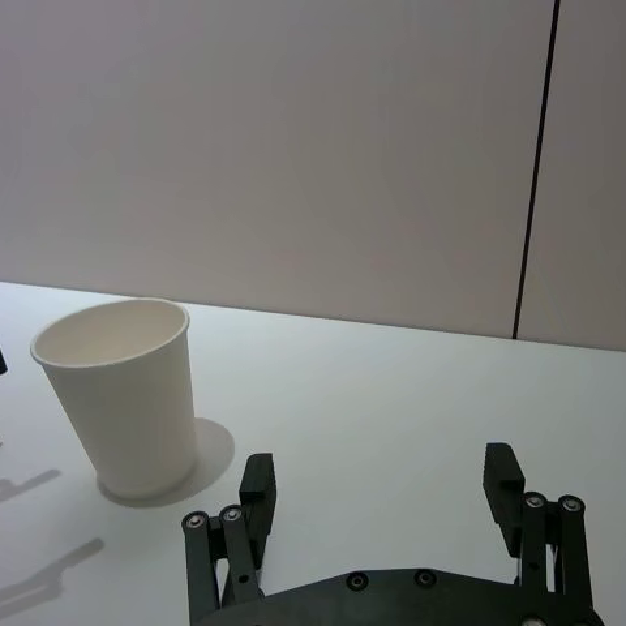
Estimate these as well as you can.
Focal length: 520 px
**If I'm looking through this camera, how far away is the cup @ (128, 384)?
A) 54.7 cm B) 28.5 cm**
B

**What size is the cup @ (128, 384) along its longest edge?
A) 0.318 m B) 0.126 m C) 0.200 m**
B

